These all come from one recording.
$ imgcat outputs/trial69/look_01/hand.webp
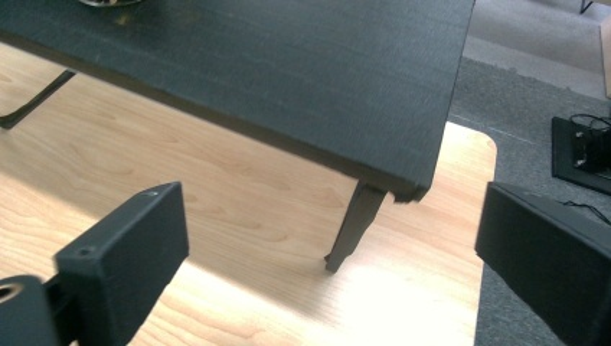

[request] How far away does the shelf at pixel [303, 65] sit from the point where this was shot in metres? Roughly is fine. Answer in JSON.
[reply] {"estimate_m": 0.17}
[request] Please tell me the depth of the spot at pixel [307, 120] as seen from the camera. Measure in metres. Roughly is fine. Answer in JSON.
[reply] {"estimate_m": 0.15}
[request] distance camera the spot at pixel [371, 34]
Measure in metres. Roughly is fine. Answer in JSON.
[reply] {"estimate_m": 0.19}
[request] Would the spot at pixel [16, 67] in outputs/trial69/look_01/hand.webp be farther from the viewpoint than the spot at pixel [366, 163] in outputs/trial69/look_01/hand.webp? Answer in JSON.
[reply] {"estimate": true}
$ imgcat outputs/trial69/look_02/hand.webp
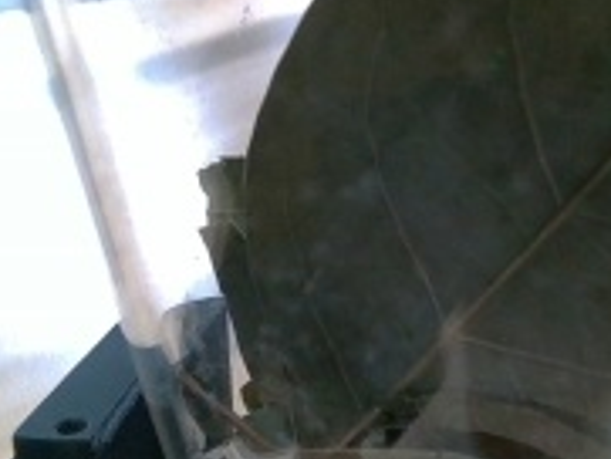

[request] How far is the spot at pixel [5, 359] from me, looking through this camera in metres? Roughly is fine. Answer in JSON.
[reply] {"estimate_m": 0.28}
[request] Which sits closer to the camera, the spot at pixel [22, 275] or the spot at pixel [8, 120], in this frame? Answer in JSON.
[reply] {"estimate": "spot at pixel [22, 275]"}
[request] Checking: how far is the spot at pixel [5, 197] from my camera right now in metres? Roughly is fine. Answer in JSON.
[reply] {"estimate_m": 0.37}
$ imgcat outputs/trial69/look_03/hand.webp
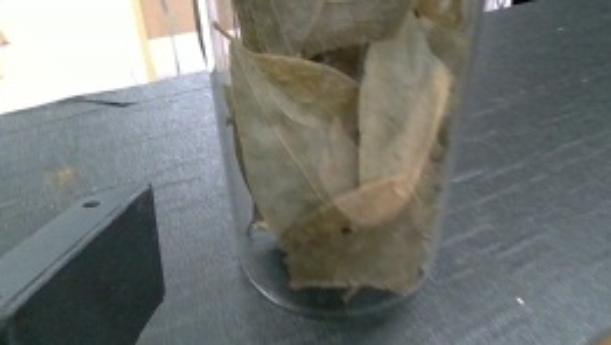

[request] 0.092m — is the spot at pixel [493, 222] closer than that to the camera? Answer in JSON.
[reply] {"estimate": false}
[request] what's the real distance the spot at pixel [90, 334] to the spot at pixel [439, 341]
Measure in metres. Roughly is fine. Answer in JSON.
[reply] {"estimate_m": 0.10}
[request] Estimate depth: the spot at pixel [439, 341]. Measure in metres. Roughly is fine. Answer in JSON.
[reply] {"estimate_m": 0.14}
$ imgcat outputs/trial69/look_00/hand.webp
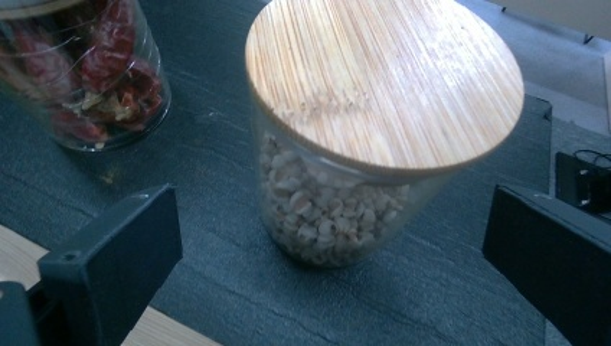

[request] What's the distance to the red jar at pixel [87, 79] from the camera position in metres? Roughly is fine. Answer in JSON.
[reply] {"estimate_m": 0.12}
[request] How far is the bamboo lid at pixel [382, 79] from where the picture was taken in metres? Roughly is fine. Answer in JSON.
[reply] {"estimate_m": 0.07}
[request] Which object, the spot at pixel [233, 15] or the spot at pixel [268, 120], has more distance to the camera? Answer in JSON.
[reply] {"estimate": "spot at pixel [233, 15]"}
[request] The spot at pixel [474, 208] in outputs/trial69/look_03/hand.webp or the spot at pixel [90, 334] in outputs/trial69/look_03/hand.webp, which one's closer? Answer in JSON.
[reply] {"estimate": "spot at pixel [90, 334] in outputs/trial69/look_03/hand.webp"}
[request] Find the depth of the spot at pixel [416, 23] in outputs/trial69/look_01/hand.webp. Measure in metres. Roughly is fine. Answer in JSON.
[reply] {"estimate_m": 0.20}
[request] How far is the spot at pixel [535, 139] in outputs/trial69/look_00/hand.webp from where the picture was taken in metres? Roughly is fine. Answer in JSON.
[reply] {"estimate_m": 0.17}
